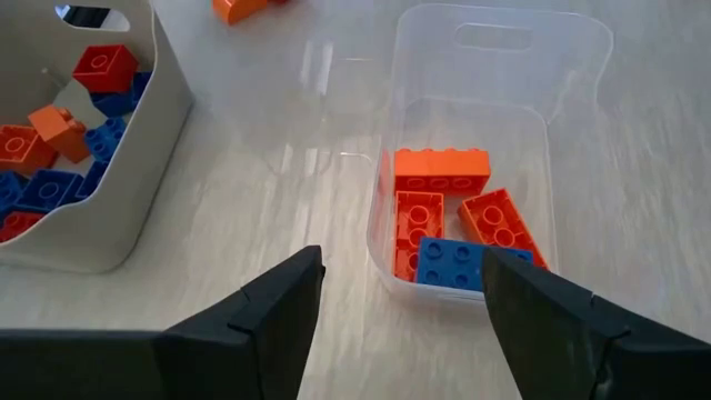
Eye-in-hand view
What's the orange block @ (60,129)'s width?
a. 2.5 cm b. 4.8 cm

a

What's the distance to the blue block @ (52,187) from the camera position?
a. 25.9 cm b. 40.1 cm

a

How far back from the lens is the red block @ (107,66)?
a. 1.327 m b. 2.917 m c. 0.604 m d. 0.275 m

d

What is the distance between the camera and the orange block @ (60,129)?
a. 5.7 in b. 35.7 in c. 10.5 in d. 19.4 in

c

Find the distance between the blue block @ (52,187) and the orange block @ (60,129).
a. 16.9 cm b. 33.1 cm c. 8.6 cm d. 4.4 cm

d

